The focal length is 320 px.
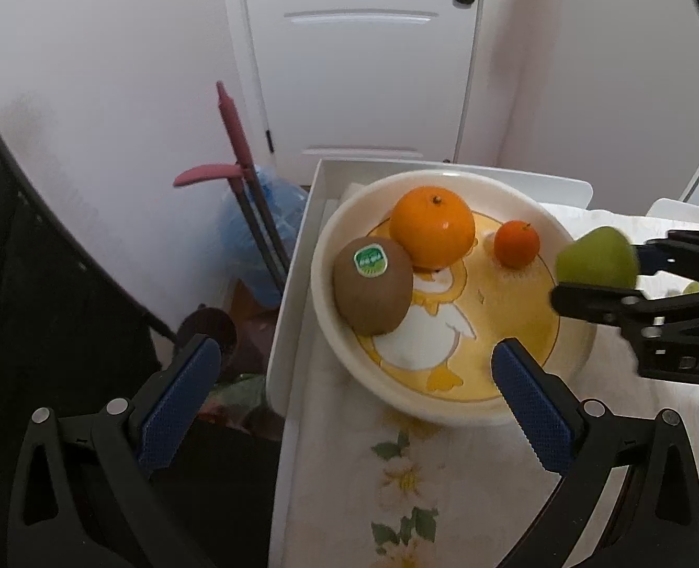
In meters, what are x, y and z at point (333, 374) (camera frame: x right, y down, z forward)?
(-0.010, 0.055, 0.192)

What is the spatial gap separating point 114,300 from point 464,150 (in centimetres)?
124.1

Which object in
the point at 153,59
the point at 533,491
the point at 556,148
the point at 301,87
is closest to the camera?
the point at 533,491

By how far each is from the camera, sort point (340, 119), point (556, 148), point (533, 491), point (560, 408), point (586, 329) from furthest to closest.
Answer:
point (340, 119) → point (556, 148) → point (586, 329) → point (533, 491) → point (560, 408)

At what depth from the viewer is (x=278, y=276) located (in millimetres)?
623

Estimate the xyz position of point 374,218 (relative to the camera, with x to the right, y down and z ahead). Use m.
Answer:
(0.019, -0.050, 0.244)

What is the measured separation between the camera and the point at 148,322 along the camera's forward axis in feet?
1.271

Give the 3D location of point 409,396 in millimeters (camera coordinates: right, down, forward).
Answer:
(32, 61, 165)

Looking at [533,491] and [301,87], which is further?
[301,87]

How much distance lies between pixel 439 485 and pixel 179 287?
2.651 ft

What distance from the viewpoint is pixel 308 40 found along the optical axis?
81.4 centimetres

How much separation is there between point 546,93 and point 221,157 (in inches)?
41.03

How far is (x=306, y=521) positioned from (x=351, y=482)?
0.116 feet

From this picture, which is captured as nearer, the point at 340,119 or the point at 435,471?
the point at 435,471

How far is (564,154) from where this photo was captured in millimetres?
669

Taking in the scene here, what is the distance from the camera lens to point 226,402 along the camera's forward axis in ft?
1.930

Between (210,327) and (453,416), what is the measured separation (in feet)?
2.484

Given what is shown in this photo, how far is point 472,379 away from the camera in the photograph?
18.4 centimetres

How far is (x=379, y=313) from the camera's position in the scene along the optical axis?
0.604 ft

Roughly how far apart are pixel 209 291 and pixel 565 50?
1260 mm

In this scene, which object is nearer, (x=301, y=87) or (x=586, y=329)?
(x=586, y=329)

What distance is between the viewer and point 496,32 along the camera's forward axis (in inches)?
27.93

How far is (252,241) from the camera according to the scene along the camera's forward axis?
80.2cm
